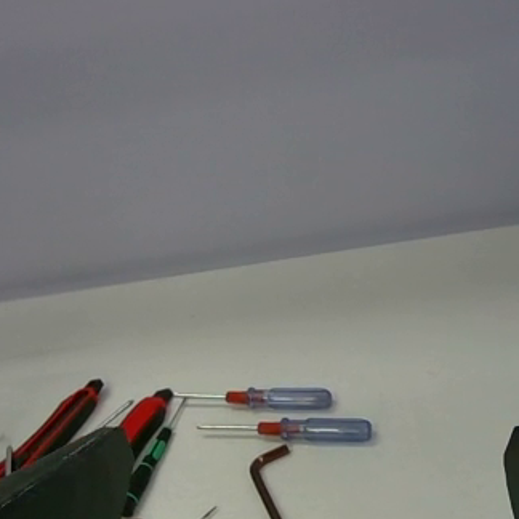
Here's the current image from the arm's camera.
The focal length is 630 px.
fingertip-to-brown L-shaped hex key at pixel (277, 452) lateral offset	3.3 cm left
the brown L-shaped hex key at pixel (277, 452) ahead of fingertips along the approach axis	21.7 cm
